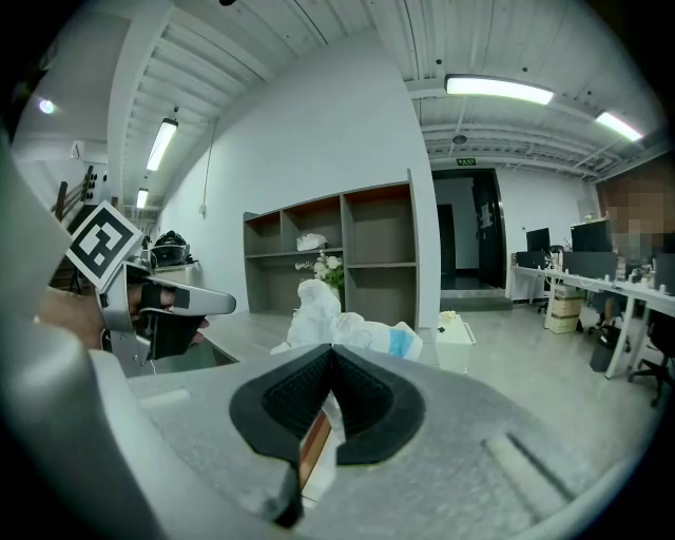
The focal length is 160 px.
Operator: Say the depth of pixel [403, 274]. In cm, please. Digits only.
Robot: 60.5
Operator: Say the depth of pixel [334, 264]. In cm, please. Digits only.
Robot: 59.5
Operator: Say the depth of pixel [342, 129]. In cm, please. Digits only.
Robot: 65.5
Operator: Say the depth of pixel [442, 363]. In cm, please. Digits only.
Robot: 75.5
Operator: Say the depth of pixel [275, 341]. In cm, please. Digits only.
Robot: 55.6
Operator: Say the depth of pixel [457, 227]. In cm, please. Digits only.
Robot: 297.9
